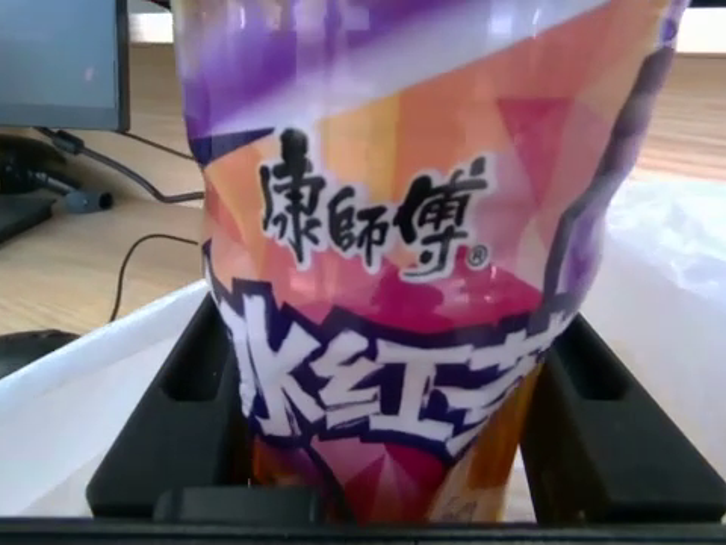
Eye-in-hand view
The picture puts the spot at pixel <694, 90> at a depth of 13 inches.
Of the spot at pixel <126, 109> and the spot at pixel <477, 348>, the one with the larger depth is the spot at pixel <126, 109>.
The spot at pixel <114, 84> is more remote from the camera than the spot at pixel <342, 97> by 11 inches.
